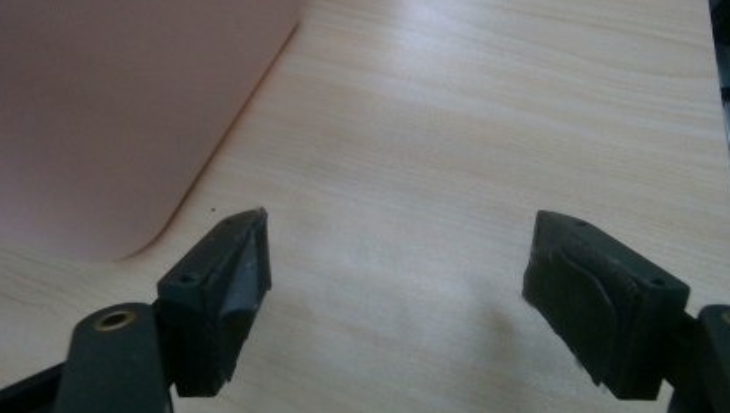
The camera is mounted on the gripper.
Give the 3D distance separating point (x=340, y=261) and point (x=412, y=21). approximately 145 mm
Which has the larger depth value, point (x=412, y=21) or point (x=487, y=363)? point (x=412, y=21)
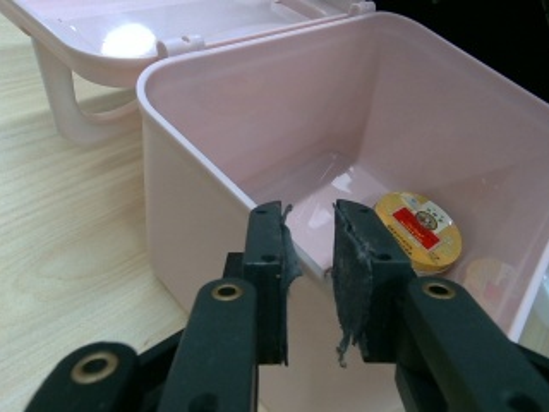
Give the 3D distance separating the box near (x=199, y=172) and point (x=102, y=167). approximately 177 mm
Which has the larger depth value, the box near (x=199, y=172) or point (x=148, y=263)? point (x=148, y=263)
